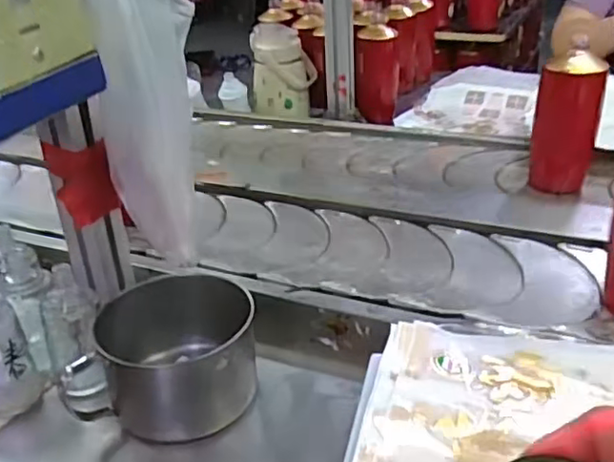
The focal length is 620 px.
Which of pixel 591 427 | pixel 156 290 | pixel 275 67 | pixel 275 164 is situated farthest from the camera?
pixel 275 67

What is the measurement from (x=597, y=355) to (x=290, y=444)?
0.898ft

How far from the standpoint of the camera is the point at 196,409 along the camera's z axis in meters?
0.535

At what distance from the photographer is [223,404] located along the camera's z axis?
1.787 ft

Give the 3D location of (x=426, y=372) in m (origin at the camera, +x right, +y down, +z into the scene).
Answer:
(0.094, 0.112, 0.487)

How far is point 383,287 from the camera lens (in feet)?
2.212

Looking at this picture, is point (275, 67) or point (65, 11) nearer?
point (65, 11)

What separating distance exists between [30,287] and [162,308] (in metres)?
0.125

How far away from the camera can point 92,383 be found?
1.931 ft

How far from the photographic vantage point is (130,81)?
44.3cm

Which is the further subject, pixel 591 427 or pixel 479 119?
pixel 479 119

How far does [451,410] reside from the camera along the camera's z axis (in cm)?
45.9

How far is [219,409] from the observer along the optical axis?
545 millimetres

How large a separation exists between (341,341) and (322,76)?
2.265ft

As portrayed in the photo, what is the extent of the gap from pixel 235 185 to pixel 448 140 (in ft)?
1.245

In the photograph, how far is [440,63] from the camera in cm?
153.4

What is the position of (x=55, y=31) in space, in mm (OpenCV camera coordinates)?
(-179, -143, 440)

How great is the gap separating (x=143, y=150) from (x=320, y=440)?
30.3 cm

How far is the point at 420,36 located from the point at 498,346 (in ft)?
3.220

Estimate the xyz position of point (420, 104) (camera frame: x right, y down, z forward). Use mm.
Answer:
(232, -257, 1254)

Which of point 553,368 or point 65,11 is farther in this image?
point 553,368

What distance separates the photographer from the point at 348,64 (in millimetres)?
1132

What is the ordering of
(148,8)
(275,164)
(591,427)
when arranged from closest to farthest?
(591,427), (148,8), (275,164)
